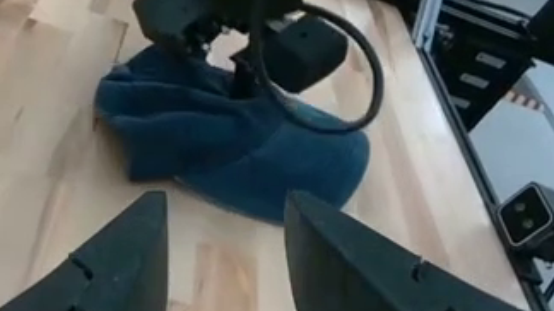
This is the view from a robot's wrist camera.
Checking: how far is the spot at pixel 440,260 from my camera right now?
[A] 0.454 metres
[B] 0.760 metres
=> [A] 0.454 metres
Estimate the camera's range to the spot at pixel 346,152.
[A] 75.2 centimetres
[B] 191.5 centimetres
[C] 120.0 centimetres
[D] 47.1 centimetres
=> [D] 47.1 centimetres
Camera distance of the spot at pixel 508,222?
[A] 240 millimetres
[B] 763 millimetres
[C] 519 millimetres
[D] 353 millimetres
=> [C] 519 millimetres
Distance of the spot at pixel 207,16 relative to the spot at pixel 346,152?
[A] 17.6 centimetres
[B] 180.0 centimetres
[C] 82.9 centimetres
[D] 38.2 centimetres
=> [A] 17.6 centimetres
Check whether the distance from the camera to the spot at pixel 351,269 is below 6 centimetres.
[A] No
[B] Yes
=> [A] No
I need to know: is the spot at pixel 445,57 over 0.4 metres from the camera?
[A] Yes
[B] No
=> [A] Yes
